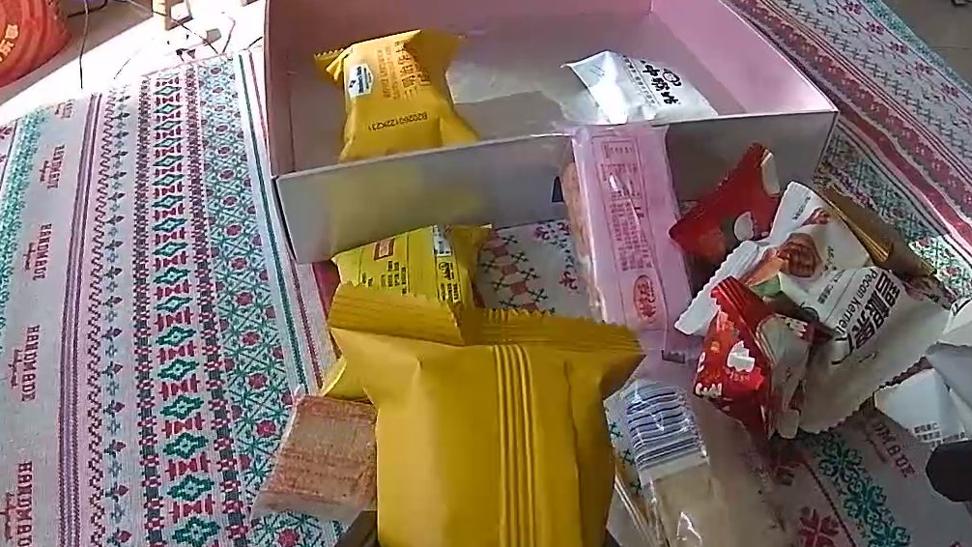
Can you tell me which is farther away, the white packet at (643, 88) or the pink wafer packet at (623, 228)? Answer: white packet
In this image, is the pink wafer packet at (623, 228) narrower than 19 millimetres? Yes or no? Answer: no
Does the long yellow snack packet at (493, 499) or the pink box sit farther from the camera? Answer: pink box
